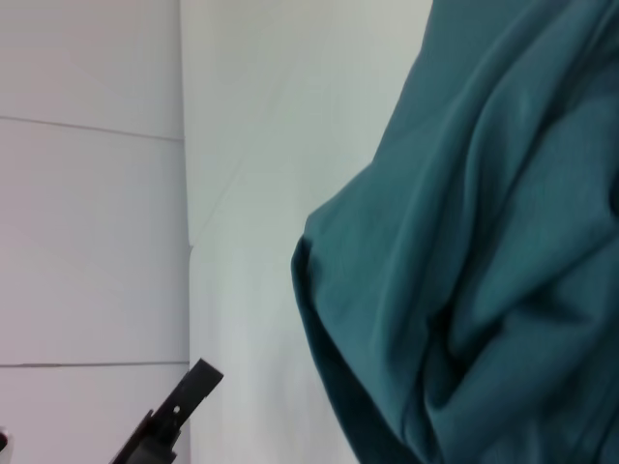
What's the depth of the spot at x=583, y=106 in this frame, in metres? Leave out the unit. 0.154
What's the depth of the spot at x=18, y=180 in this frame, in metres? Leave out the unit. 0.898
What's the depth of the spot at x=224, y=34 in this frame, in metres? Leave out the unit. 0.775
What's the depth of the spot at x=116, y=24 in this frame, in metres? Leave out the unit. 1.051
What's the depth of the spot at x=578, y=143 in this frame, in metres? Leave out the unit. 0.153
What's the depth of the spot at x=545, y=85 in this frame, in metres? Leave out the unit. 0.160
